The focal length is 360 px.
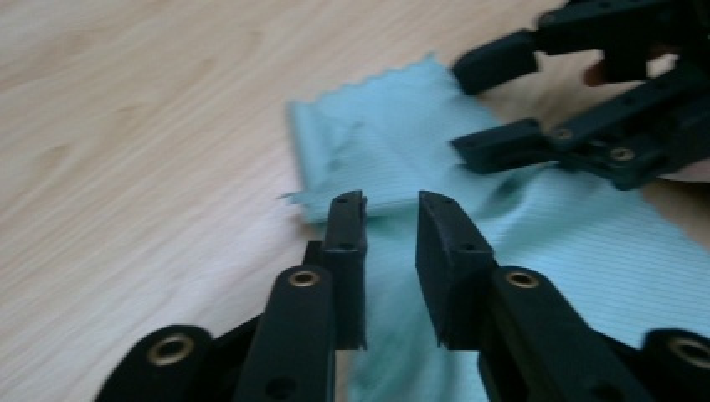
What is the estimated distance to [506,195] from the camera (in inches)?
6.81

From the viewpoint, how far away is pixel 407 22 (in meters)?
0.226

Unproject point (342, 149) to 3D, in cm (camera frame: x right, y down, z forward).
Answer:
(-0.6, -2.4, 17.1)

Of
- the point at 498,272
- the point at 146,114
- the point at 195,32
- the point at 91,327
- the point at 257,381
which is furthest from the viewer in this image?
the point at 195,32

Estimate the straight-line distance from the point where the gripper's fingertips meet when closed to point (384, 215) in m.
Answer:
0.046

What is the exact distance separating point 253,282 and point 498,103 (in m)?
0.160

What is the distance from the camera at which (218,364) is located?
6.2 centimetres

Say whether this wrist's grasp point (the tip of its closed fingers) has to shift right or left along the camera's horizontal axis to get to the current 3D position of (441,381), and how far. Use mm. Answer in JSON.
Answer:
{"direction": "right", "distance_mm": 21}

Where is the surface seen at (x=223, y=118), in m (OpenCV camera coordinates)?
(-0.068, -0.043, 0.188)

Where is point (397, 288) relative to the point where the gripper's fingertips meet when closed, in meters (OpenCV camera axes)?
(0.008, 0.028, 0.033)

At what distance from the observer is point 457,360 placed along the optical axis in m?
0.130

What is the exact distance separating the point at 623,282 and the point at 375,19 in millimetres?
196

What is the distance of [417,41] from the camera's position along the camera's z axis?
220mm

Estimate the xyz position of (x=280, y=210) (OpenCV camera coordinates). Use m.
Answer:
(-0.035, 0.004, 0.168)

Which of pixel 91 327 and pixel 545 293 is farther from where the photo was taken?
pixel 91 327

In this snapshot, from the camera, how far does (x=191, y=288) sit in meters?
0.151

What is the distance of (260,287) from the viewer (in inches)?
6.03

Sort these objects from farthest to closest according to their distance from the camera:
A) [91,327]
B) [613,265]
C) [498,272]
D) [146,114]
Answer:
[146,114] > [613,265] > [91,327] > [498,272]

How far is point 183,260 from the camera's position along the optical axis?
15.6 centimetres

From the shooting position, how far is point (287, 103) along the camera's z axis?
0.638 ft

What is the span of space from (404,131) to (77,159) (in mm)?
160

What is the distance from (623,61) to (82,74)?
27.1cm

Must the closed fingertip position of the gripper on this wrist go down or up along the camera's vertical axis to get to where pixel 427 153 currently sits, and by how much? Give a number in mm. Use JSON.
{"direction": "up", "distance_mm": 32}

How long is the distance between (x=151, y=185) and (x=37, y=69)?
101 millimetres

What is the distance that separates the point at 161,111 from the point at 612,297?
0.768 ft

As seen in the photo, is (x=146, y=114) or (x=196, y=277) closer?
(x=196, y=277)

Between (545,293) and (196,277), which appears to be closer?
(545,293)
